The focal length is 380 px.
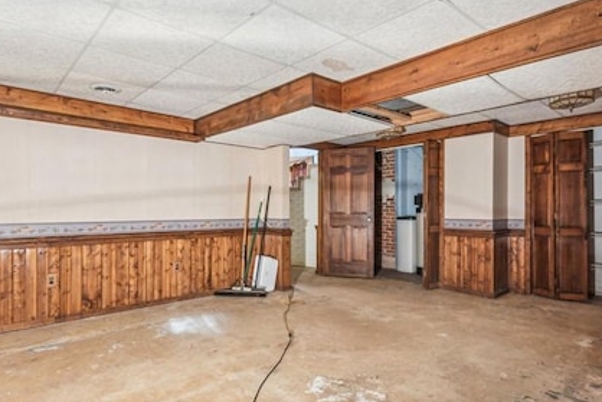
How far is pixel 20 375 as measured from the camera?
2.61 m

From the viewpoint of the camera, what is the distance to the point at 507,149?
537 centimetres

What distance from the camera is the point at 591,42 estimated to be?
2266mm

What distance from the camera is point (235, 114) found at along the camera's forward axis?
14.1 ft

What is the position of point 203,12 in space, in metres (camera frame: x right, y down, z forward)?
(-0.58, -1.12, 2.28)

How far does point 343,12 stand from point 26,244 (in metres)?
3.66

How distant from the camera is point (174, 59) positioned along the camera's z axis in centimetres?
299

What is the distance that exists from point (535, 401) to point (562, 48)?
218 cm

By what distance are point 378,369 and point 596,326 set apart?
8.61 feet

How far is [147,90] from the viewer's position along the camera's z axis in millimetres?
3758

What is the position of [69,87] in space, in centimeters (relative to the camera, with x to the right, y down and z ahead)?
(-223, -109, 368)

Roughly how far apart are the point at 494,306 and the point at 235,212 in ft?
11.9

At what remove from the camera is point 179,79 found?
136 inches

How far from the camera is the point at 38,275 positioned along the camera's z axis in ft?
12.4

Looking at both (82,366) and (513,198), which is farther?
(513,198)

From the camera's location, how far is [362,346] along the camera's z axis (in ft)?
10.3

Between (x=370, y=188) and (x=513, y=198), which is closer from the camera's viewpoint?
(x=513, y=198)

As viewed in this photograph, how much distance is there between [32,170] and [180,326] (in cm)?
220

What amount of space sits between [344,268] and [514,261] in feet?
8.52

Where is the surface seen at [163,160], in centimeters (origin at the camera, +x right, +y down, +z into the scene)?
(-175, -51, 483)

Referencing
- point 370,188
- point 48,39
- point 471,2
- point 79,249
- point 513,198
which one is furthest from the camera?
point 370,188

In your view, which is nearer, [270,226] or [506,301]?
[506,301]

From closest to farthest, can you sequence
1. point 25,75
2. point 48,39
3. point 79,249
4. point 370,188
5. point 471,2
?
point 471,2, point 48,39, point 25,75, point 79,249, point 370,188
